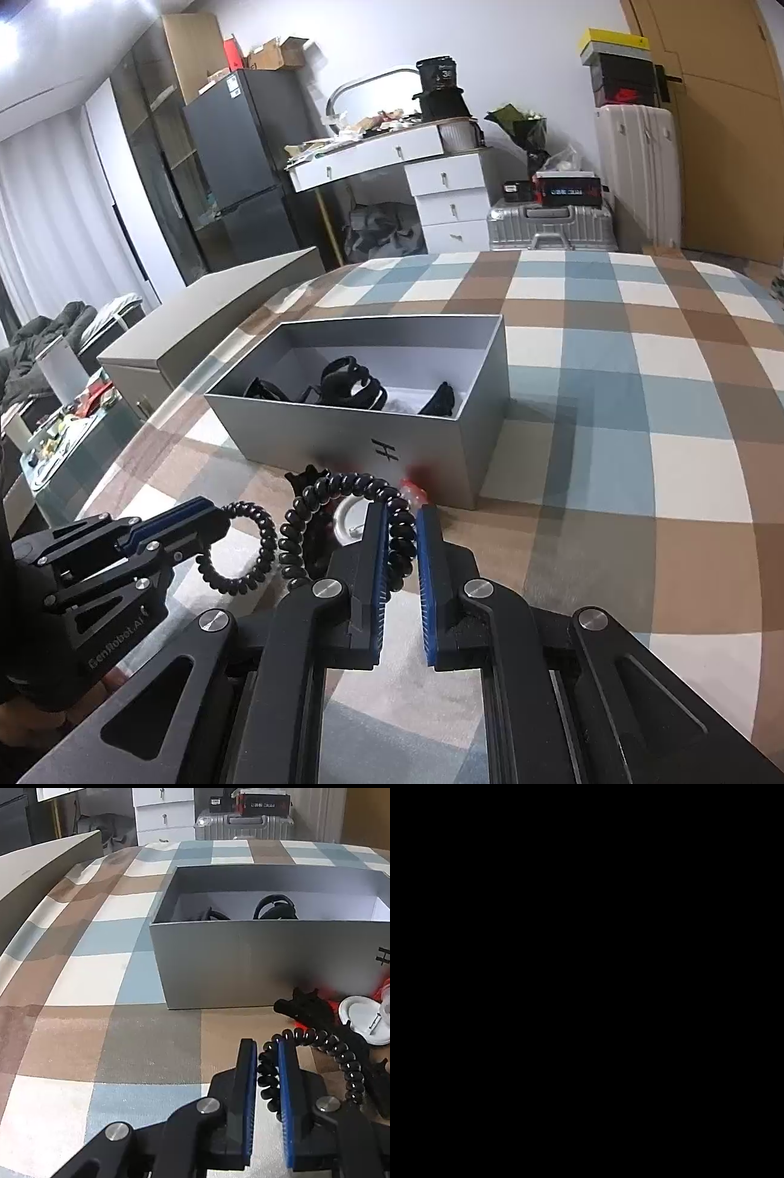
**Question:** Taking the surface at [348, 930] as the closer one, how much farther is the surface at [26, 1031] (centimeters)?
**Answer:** Close to 4.7 cm.

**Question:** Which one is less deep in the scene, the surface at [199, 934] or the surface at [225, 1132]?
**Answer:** The surface at [225, 1132] is closer to the camera.

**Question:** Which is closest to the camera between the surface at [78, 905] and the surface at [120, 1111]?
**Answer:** The surface at [120, 1111], I think.

